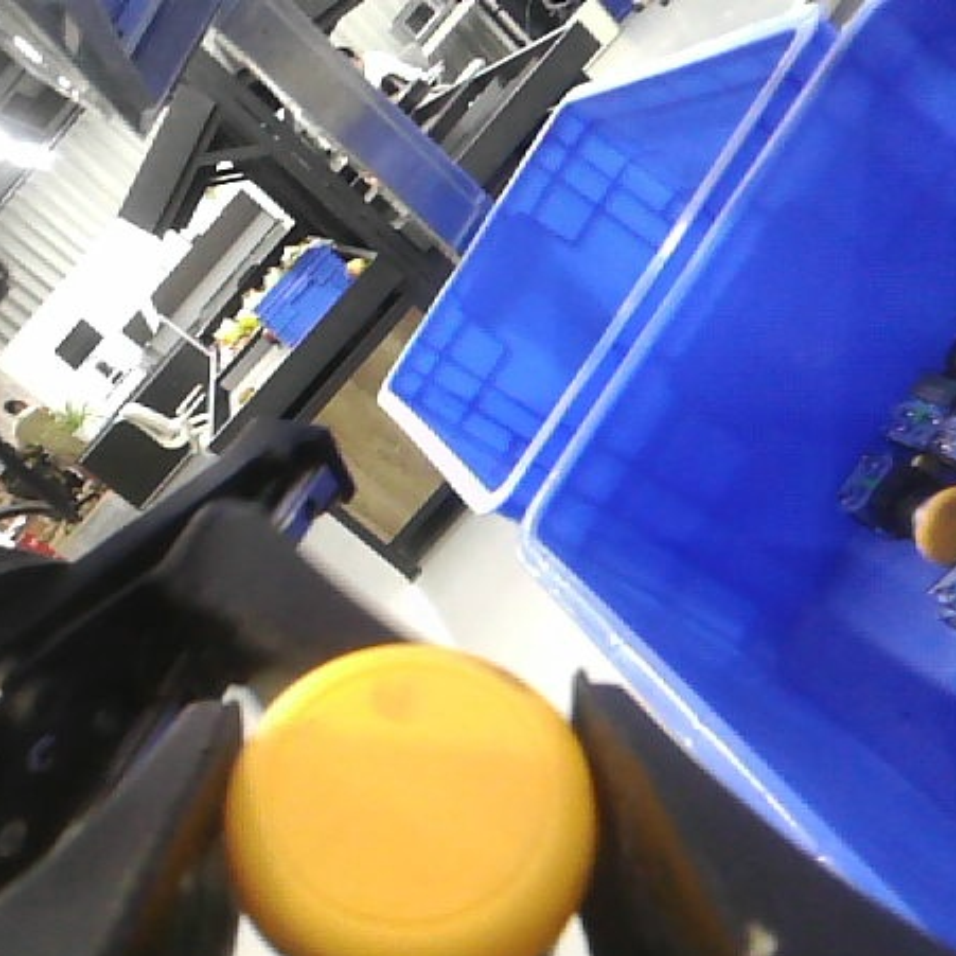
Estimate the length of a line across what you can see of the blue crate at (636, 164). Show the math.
Real span ≈ 31.8 cm
Edges: (437, 466), (718, 41)
Span in the image = sqrt((718 - 437)^2 + (466 - 41)^2) = 509 px
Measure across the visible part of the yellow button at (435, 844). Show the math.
Real span ≈ 3.5 cm
Edges: (257, 731), (563, 926)
Span in the image = sqrt((563 - 257)^2 + (926 - 731)^2) = 363 px
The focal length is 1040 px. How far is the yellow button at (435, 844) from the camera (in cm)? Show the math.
Distance from the camera = focal length * real span / span in the image = 1040 * 3.5 / 363 = 10.0 cm
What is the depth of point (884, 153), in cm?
51.1
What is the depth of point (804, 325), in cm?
52.5
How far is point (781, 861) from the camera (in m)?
0.078
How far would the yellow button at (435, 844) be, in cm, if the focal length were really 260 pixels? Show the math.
Distance from the camera = focal length * real span / span in the image = 260 * 3.5 / 363 = 2.5 cm
